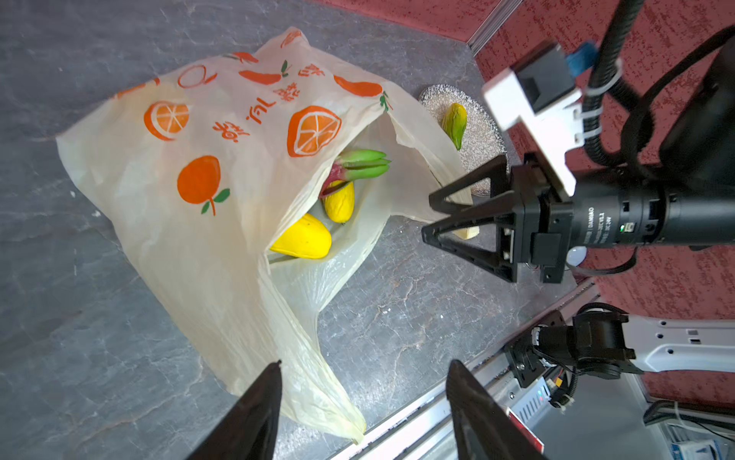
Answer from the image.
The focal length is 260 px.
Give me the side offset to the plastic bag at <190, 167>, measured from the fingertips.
left: 14.1 centimeters
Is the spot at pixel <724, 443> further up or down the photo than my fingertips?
down
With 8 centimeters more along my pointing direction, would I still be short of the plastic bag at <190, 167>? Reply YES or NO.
YES
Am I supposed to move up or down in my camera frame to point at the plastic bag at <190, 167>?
up
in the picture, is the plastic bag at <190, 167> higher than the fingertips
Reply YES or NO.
YES
